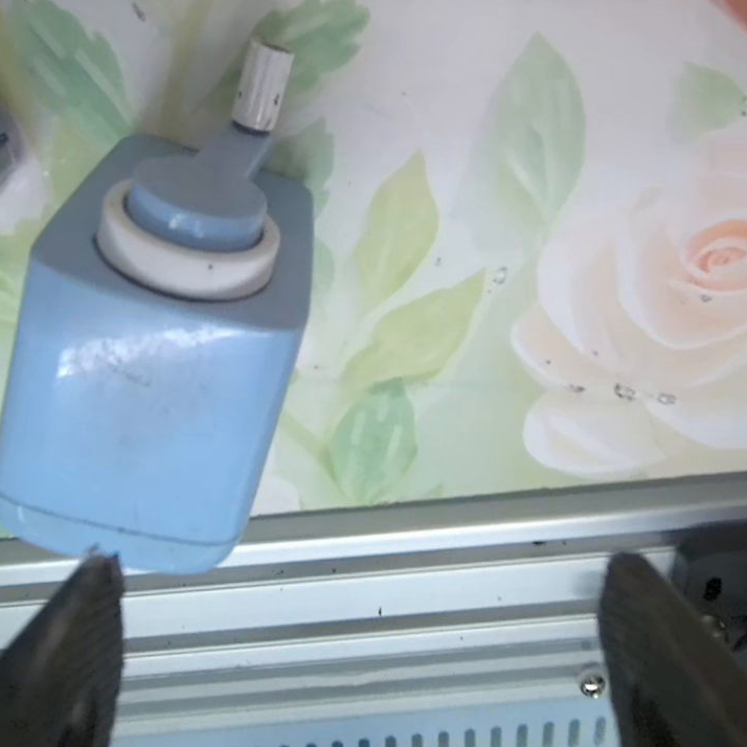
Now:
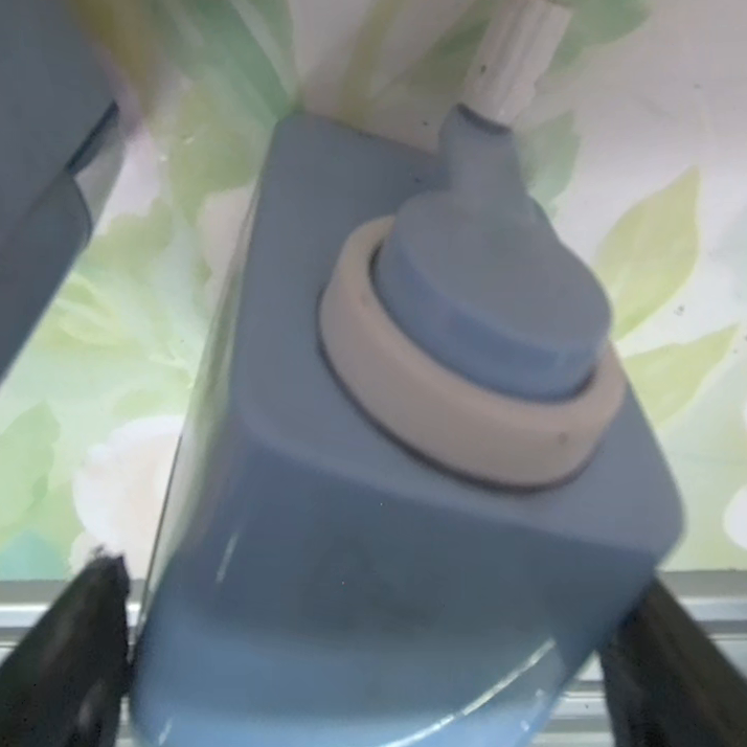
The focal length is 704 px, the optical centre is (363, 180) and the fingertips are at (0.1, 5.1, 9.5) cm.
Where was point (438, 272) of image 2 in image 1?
[156, 183]
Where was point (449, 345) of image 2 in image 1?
[166, 229]
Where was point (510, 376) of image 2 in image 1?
[205, 241]
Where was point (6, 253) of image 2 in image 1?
out of view
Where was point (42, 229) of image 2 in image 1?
out of view
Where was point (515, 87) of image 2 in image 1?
[260, 104]
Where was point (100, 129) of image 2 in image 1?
out of view
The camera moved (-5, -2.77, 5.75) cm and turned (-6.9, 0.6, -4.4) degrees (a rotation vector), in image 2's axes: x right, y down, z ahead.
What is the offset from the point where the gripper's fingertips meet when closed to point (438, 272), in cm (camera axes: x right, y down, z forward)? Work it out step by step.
Same point in image 1: (156, 183)
Lens distortion: small
With the camera's turn undone = (156, 183) rotated by (6.9, -0.6, 4.4) degrees = (150, 81)
Shift in x = 150 - 438 = -288 px
Pixels from centre = 150 - 363 = -213 px
Depth = (focal length * move right - pixels from centre * move ahead) / shift = (704 * (-5) - (-213) * 5.75) / (-288) = (-3520 - (-1224.75)) / (-288) = -2295.25 / (-288) = 8.0 cm
Right of the camera = (x - centre x) * depth / focal length = (438 - 363) * 8.0 / 704 = 0.9 cm
Down from the camera = (y - centre y) * depth / focal length = (272 - 180) * 8.0 / 704 = 1.0 cm
Offset = (right, down, depth) - fingertips = (0.9, 1.0, 8.0) - (0.1, 5.1, 9.5) = (0.8, -4.1, -1.5) cm
Between the fingers? no
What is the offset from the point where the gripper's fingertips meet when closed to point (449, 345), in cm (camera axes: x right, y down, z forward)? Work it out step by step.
Same point in image 1: (166, 229)
Lens distortion: small
With the camera's turn undone = (166, 229) rotated by (6.9, -0.6, 4.4) degrees = (158, 129)
Shift in x = 158 - 449 = -291 px
Pixels from centre = 158 - 363 = -205 px
Depth = (focal length * move right - pixels from centre * move ahead) / shift = (704 * (-5) - (-205) * 5.75) / (-291) = (-3520 - (-1178.75)) / (-291) = -2341.25 / (-291) = 8.0 cm
Right of the camera = (x - centre x) * depth / focal length = (449 - 363) * 8.0 / 704 = 1.0 cm
Down from the camera = (y - centre y) * depth / focal length = (345 - 180) * 8.0 / 704 = 1.9 cm
Offset = (right, down, depth) - fingertips = (1.0, 1.9, 8.0) - (0.1, 5.1, 9.5) = (0.9, -3.2, -1.5) cm
Between the fingers? no
